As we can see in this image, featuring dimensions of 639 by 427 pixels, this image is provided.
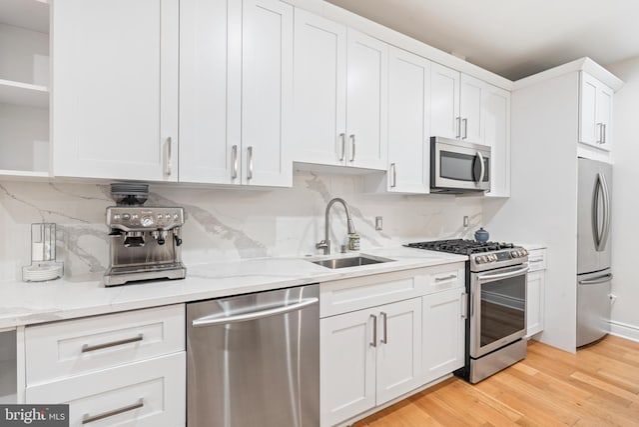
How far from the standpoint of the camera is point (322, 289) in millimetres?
1534

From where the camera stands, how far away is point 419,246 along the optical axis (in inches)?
103

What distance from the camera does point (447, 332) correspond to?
2080mm

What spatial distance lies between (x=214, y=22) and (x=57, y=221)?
4.14 ft

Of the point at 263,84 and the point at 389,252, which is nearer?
the point at 263,84

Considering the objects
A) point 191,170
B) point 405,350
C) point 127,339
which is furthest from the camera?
point 405,350

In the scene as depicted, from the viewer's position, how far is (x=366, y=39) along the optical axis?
6.68 feet

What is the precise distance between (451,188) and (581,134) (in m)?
1.26

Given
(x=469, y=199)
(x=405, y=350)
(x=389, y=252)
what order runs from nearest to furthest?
(x=405, y=350)
(x=389, y=252)
(x=469, y=199)

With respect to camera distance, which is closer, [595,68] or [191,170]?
[191,170]

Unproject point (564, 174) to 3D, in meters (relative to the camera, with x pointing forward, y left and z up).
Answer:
(2.65, -2.17, 0.34)

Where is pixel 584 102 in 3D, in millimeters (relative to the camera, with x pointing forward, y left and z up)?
(2621, -2315, 968)

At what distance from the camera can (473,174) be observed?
2.62 meters

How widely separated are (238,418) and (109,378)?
0.55 m

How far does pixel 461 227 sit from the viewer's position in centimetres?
319

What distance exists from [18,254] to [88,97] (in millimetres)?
823

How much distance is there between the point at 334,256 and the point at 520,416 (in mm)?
1485

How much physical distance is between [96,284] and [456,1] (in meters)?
2.80

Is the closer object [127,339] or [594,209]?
[127,339]

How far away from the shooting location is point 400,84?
7.29 ft

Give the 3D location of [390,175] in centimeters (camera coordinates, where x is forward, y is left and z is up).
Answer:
(220, -52, 28)

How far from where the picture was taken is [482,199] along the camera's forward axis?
3.35 metres

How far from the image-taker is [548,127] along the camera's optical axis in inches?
109
